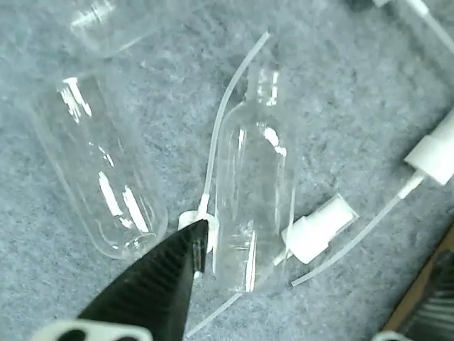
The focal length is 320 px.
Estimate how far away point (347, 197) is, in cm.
19.1
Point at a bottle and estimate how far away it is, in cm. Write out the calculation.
Position in the image: (92, 152)
Endpoints: (64, 187), (138, 149)
Size in pixels = √((138 - 64)² + (187 - 149)²) = 83 px
Real size ≈ 5.1 cm
Distance = focal length · real size / size in pixels = 320 · 5.1 / 83 = 19.7 cm
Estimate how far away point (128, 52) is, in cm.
16.4
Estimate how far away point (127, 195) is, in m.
0.192
